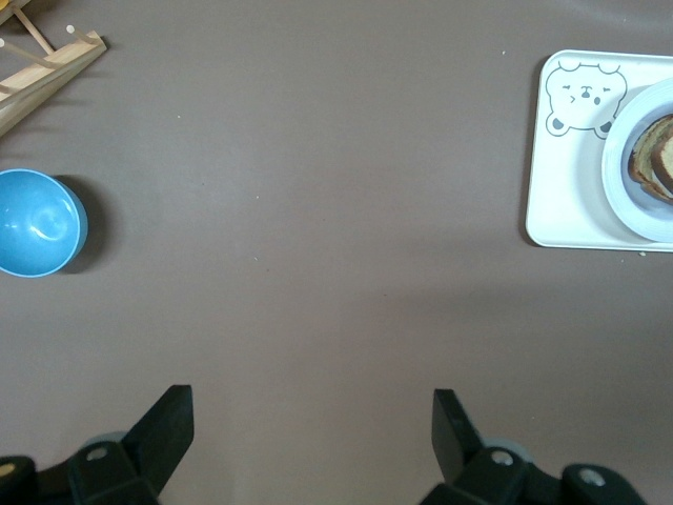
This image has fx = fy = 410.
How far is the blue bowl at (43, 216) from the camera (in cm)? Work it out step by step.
Real size ~ 12.9 cm
Edge pixels: (44, 174), (44, 275)
Apparent size = 275 - 174 = 101 px
Distance = focal length * real size / apparent size = 410 * 12.9 / 101 = 52.4 cm
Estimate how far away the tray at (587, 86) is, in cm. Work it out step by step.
Real size ~ 27.0 cm
Edge pixels: (598, 249), (607, 53)
Apparent size = sqrt((607 - 598)**2 + (249 - 53)**2) = 196 px
Distance = focal length * real size / apparent size = 410 * 27.0 / 196 = 56.5 cm
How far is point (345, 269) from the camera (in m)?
0.58
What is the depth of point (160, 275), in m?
0.57
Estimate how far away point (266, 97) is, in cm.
54.6
